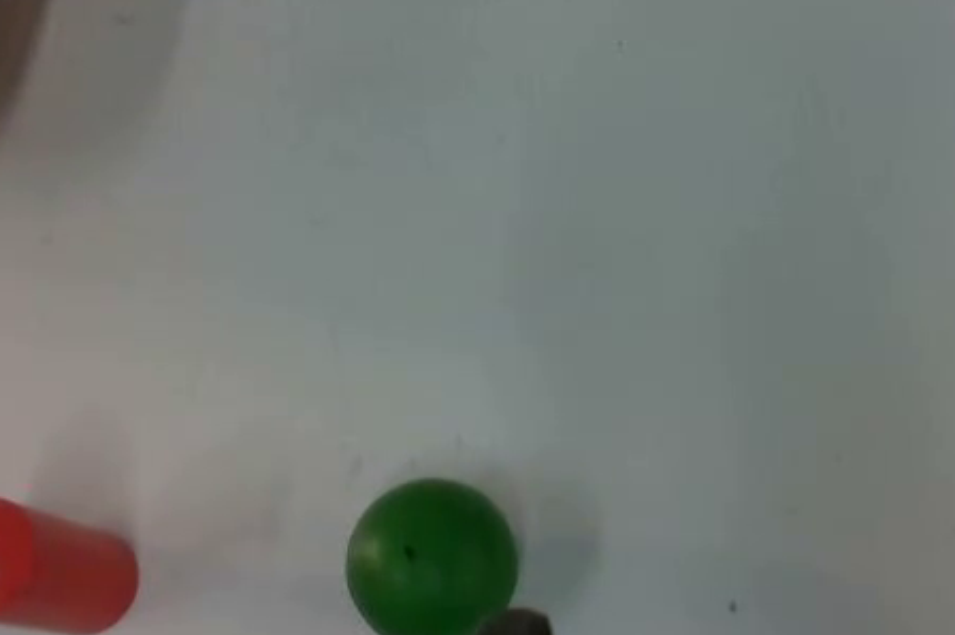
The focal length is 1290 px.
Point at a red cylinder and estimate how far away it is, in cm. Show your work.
Position in the image: (11, 563)
Endpoints: (24, 625), (40, 511)
Apparent size = sqrt((40 - 24)^2 + (625 - 511)^2) = 115 px
Actual size ≈ 2.7 cm
Depth = focal length * actual size / apparent size = 1290 * 2.7 / 115 = 30.3 cm
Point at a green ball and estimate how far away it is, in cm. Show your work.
Position in the image: (429, 548)
Endpoints: (369, 621), (493, 504)
Apparent size = sqrt((493 - 369)^2 + (621 - 504)^2) = 170 px
Actual size ≈ 4.2 cm
Depth = focal length * actual size / apparent size = 1290 * 4.2 / 170 = 31.9 cm
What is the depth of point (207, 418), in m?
0.374
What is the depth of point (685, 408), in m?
0.368
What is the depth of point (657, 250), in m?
0.384
